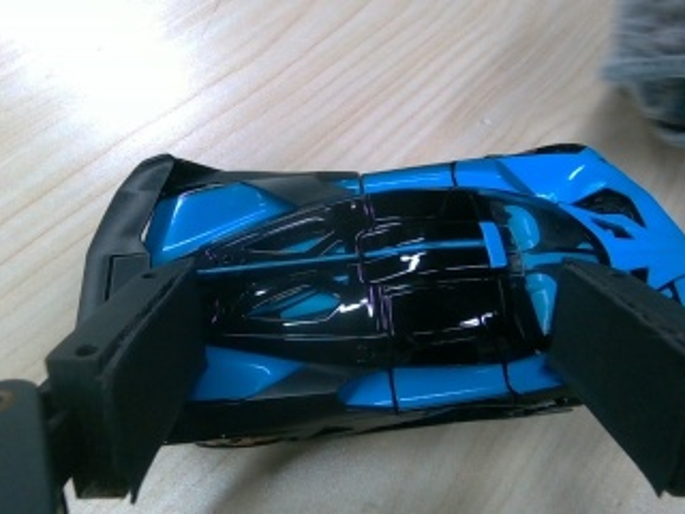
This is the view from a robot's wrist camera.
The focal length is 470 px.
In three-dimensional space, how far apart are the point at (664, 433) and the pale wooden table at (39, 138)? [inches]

That's roughly 7.6in.

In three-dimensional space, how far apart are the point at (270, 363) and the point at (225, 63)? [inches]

That's roughly 5.4in.

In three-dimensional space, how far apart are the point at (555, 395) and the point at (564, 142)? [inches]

That's roughly 4.0in.

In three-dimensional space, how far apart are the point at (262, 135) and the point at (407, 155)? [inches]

That's roughly 2.0in.

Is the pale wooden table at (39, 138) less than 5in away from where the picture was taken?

no

